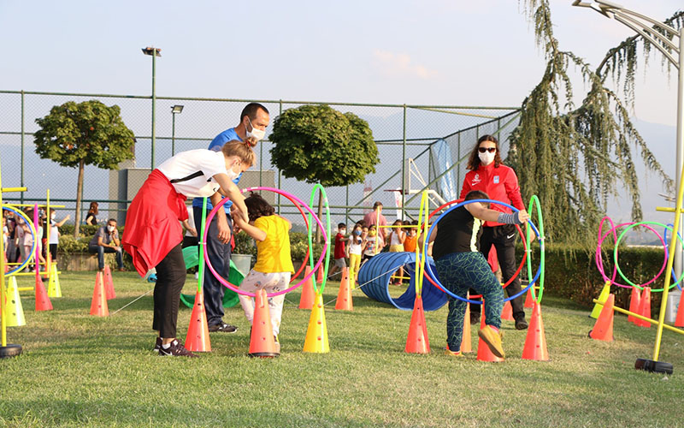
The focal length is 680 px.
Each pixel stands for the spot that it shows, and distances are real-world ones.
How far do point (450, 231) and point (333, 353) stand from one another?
1.41m

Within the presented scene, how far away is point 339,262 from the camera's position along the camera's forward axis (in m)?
14.3

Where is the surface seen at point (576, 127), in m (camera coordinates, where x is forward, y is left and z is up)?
(12.21, -4.20, 1.55)

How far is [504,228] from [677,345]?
7.25 ft

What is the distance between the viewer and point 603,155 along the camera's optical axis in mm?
11828

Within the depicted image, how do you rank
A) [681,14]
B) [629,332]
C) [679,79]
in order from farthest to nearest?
[681,14], [679,79], [629,332]

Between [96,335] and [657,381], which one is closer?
[657,381]

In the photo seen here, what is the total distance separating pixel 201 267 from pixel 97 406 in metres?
1.91

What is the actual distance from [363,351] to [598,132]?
26.3 feet

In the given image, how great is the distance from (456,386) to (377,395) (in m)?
0.65

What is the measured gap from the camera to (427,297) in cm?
907

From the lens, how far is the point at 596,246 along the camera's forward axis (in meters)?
11.6

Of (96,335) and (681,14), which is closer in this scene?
(96,335)

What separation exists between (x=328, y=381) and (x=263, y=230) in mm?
1804

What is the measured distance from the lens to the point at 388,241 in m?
15.8

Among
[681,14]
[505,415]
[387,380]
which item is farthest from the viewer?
[681,14]

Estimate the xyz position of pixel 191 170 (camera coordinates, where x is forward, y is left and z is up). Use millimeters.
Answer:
(5105, 1130, 323)

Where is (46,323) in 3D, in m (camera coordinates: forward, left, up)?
(7.04, 3.05, -1.13)

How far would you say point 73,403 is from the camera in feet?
12.1

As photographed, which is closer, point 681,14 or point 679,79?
point 679,79

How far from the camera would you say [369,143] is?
15438mm

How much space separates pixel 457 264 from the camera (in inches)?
223

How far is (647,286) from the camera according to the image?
984 cm
